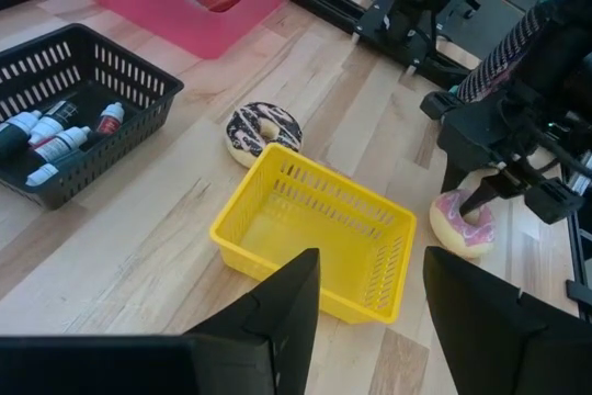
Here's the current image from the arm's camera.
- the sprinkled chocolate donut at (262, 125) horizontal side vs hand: left
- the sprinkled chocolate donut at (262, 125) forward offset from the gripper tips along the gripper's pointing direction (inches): 11.2
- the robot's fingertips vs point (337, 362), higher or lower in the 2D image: higher
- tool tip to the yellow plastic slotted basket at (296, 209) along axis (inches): 9.4
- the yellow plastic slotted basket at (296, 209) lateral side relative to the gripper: left
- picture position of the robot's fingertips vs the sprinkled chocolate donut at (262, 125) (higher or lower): lower
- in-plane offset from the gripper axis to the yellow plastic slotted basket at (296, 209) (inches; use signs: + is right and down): (-2.3, 2.9)
